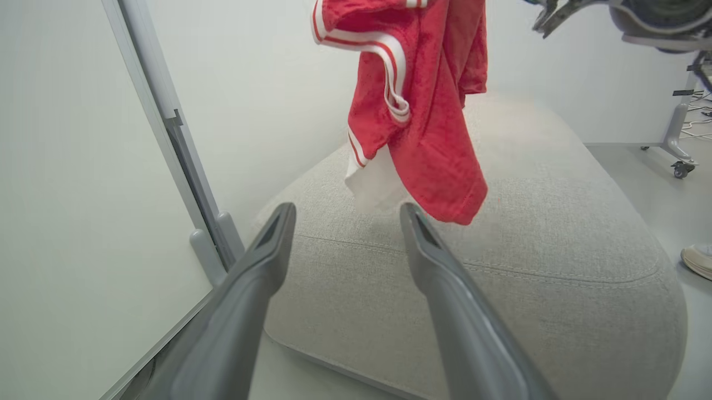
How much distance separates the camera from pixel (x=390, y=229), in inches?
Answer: The camera is 13.3in from pixel (x=390, y=229).
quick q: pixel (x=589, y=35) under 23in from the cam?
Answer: No.
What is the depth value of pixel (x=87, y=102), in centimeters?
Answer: Somewhere near 42.3cm.
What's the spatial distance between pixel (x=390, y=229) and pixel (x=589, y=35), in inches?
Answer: Close to 45.8in.
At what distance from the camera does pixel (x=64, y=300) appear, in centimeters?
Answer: It's about 40.6cm away.
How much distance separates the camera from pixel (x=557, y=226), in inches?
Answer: About 11.3in.
